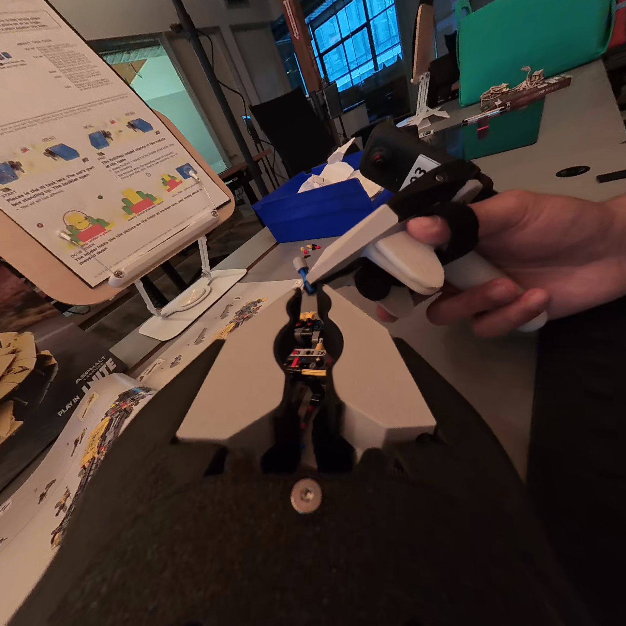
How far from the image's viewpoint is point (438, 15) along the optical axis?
4835 mm

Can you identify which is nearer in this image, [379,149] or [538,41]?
[379,149]

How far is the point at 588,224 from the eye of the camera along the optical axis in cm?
14.9

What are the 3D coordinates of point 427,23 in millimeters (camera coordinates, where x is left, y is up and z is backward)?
(-490, 1234, -1120)

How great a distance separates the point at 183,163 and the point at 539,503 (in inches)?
24.48

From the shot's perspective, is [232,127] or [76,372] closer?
[76,372]

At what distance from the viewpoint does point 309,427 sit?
0.746ft

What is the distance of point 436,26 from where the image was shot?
4950 millimetres

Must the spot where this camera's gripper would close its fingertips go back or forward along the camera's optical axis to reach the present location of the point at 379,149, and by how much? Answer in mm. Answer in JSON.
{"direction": "forward", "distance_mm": 73}

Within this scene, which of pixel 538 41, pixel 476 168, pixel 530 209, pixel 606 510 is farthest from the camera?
pixel 538 41

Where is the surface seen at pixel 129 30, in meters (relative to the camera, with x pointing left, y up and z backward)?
(2.138, 3.289, -3.061)

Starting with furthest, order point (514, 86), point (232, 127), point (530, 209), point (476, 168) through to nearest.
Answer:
point (514, 86) → point (232, 127) → point (476, 168) → point (530, 209)

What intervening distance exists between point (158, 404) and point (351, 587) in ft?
0.196

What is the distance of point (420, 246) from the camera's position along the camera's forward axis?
15.6 cm

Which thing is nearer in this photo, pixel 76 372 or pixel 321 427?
pixel 321 427

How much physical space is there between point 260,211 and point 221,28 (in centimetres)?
533.8

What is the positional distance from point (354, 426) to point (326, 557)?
1.16 inches

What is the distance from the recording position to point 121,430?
269mm

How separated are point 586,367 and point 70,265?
0.555 meters

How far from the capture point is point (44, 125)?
38.5cm

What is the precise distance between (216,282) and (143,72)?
180.67 inches

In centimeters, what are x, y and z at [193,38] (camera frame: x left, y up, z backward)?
(27.5, 63.0, -60.3)

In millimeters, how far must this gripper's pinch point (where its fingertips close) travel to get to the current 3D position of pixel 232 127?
769

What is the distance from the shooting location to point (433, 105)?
2.604 meters

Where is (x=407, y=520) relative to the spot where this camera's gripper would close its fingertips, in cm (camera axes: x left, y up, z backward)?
(-1.7, -5.1, 10.6)

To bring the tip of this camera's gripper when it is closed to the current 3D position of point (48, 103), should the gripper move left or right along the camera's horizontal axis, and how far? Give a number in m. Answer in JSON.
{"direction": "left", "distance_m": 0.397}

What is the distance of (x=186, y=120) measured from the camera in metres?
3.828
